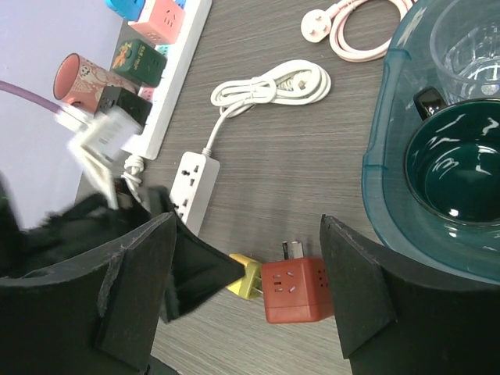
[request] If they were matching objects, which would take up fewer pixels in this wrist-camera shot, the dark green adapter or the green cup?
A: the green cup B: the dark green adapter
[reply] B
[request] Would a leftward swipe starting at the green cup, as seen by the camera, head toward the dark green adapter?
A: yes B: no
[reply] A
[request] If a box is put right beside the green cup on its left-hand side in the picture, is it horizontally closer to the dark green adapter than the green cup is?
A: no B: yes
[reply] B
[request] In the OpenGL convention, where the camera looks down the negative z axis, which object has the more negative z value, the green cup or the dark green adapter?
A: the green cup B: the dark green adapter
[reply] B
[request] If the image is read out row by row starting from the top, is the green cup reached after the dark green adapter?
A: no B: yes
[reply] B
